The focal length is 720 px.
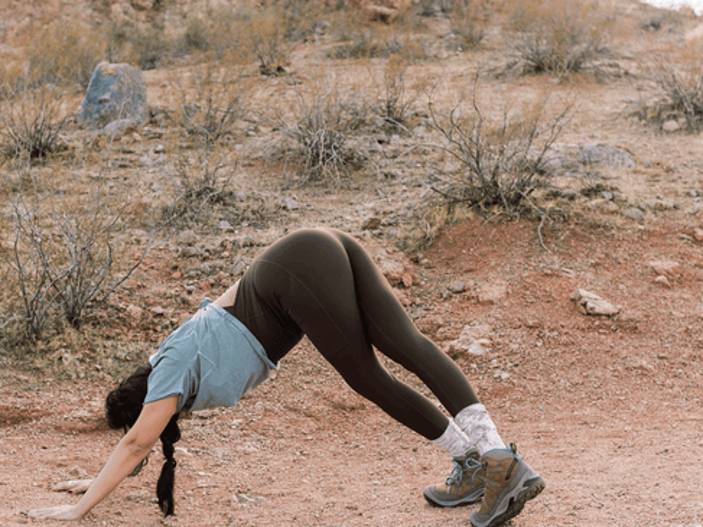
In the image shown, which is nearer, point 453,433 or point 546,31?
point 453,433

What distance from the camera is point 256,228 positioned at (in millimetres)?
5500

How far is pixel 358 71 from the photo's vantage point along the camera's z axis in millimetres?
9568

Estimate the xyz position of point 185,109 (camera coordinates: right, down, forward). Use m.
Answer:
(-1.72, -1.60, 7.33)

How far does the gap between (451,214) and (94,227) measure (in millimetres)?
2579

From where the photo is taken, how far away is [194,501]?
2.76 m

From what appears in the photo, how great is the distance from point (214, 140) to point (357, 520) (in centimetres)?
498

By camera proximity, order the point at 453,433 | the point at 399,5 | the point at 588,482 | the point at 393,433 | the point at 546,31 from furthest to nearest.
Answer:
the point at 399,5 > the point at 546,31 > the point at 393,433 > the point at 588,482 > the point at 453,433

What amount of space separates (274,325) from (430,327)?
2.26m

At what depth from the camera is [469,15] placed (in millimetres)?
13228

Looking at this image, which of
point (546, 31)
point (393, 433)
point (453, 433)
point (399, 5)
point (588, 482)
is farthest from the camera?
point (399, 5)

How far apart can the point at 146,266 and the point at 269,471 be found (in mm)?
2206

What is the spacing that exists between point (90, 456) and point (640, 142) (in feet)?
20.2

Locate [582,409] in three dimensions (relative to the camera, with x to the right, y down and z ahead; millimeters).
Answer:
(1197, 758, 3815)

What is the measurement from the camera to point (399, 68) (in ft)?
26.1

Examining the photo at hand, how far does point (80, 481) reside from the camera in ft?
8.91

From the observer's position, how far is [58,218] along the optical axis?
14.6ft

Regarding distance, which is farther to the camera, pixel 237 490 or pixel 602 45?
pixel 602 45

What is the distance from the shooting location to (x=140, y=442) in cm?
218

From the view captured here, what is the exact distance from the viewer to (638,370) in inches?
161

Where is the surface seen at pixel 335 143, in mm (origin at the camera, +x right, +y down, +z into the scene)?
(-147, -1082, 6476)

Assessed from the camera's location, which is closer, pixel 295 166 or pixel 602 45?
pixel 295 166

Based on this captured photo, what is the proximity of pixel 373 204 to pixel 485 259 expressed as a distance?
121 centimetres
